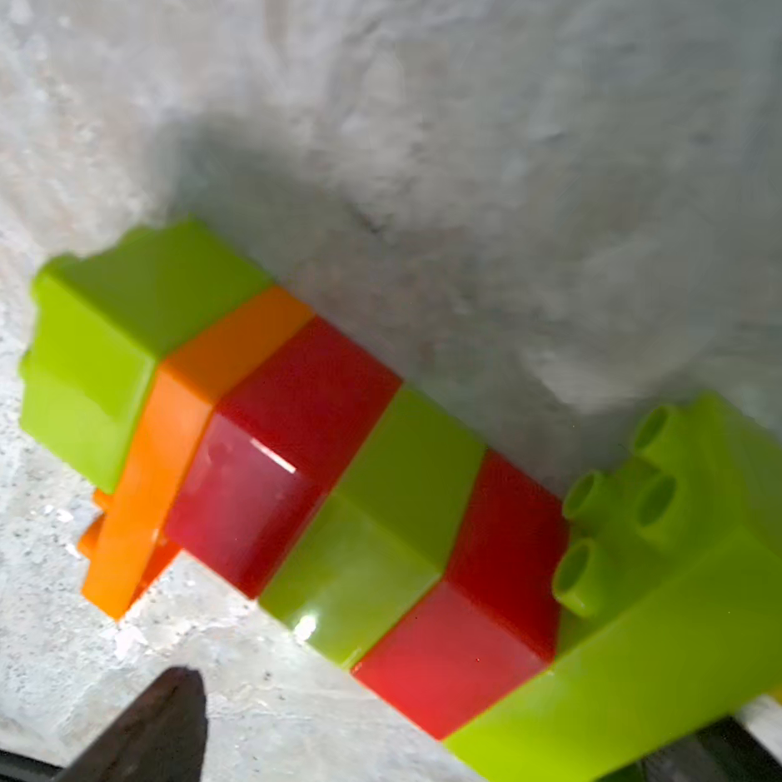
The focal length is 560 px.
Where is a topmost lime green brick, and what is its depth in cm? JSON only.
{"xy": [131, 301], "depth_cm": 8.1}
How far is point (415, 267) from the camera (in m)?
0.091
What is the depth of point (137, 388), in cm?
8.0
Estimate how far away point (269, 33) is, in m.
0.082
